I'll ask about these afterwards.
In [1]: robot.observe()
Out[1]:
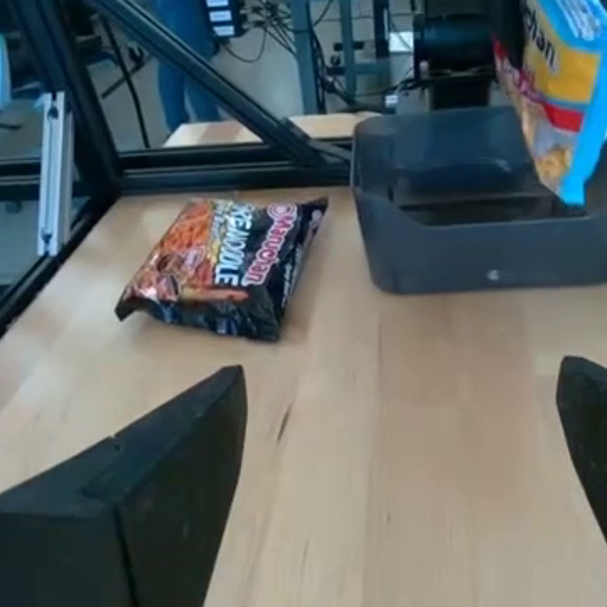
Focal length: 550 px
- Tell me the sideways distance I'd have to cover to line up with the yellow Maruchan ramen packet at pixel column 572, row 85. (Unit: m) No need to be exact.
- Right 0.10m
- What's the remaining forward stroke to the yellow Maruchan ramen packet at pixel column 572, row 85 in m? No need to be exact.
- 0.20m
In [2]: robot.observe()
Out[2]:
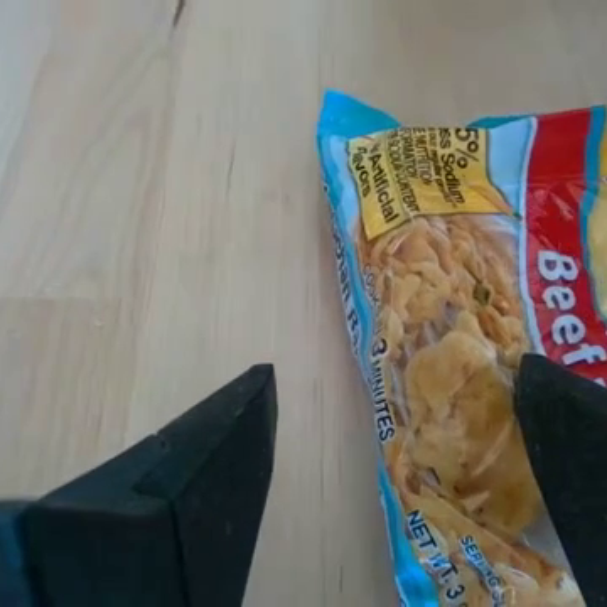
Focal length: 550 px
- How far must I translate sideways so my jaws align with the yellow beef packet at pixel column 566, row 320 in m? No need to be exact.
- Right 0.04m
